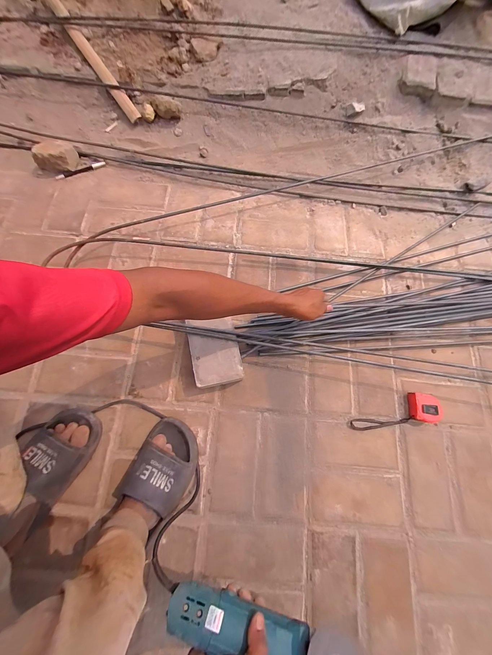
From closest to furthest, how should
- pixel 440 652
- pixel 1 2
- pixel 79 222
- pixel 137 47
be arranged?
pixel 440 652 → pixel 79 222 → pixel 137 47 → pixel 1 2

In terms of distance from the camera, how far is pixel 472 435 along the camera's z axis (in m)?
0.56

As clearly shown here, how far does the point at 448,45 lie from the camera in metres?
0.77

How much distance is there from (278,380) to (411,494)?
1.190ft

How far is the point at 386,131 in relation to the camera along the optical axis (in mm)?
788

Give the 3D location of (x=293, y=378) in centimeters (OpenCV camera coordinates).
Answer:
(11.1, 12.1, 57.5)

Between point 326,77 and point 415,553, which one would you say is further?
point 326,77

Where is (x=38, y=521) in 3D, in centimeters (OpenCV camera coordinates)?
(-40.0, 37.5, 47.0)

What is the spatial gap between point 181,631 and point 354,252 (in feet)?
2.64

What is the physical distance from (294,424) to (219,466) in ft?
0.60

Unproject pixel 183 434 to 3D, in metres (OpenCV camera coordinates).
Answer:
(-0.128, 0.220, 0.503)

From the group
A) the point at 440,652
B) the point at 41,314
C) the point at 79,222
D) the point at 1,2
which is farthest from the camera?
the point at 1,2

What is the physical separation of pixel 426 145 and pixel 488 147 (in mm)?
208

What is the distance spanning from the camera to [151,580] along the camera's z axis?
0.45m

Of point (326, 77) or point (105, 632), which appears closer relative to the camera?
point (105, 632)

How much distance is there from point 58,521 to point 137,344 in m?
0.38

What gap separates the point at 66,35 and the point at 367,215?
1.10 metres

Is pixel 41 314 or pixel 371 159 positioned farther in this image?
pixel 371 159

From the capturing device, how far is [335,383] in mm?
577

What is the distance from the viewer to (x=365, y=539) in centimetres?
49.0

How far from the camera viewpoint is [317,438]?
0.54 meters

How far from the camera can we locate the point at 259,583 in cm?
46.1

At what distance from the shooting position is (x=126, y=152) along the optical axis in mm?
743
